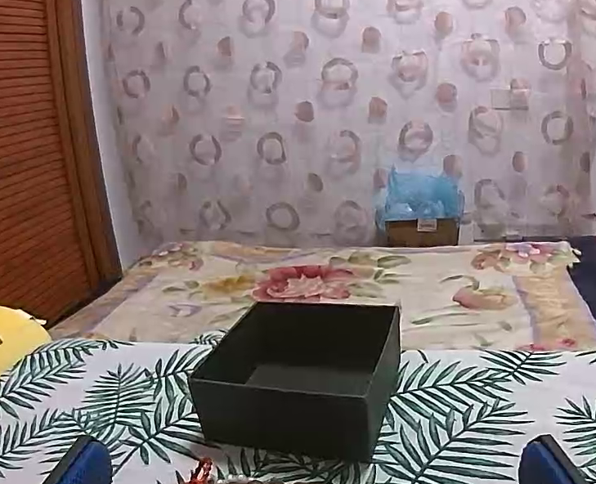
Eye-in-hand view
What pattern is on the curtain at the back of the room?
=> Rings and dots
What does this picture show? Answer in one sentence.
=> An open, dark box sits on a white cloth with green leaf prints, with a flowered bedspread, a patterned curtain and a brown box topped with blue plastic behind it.
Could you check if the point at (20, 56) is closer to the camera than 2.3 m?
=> yep
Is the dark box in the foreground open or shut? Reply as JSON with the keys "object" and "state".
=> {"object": "dark box", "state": "open"}
